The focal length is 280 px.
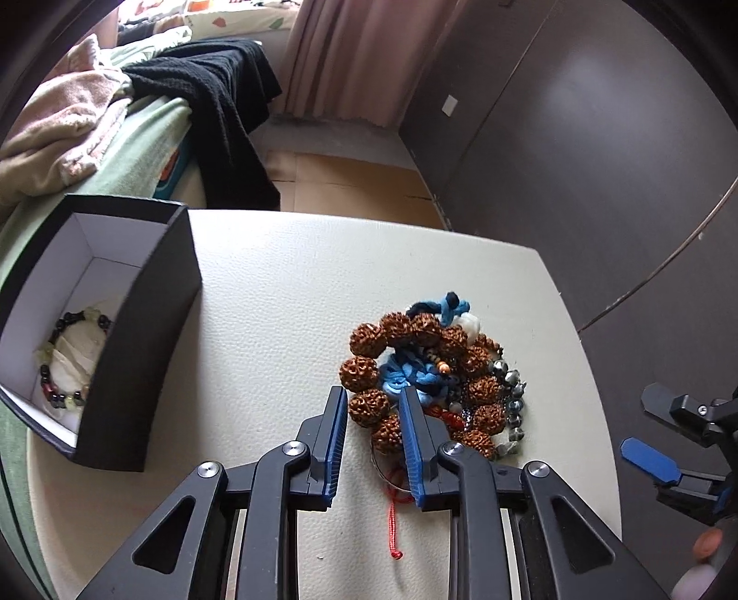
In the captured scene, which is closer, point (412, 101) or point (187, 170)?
point (187, 170)

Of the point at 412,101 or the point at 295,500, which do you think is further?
the point at 412,101

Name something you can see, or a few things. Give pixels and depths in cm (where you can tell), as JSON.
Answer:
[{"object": "bracelet", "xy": [369, 405]}, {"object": "white table", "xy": [276, 299], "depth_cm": 15.6}]

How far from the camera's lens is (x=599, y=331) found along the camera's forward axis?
457mm

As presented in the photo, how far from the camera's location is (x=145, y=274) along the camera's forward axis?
81mm

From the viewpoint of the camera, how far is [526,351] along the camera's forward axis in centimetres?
19.4

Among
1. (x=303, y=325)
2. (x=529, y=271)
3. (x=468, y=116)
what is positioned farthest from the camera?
(x=468, y=116)

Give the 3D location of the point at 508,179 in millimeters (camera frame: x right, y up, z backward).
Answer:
(402, 410, -686)

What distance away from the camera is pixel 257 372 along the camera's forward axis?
13.3 cm

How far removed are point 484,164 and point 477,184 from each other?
76 millimetres

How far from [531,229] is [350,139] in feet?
3.184

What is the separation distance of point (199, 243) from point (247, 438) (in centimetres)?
12.7

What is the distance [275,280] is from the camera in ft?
0.532

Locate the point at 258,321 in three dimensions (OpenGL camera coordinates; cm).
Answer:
(-6.1, -0.1, -14.7)

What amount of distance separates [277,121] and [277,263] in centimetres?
139.6

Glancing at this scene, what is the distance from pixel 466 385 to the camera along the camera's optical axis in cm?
14.6

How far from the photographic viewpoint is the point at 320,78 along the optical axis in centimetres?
94.1

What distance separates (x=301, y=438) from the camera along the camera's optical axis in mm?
85
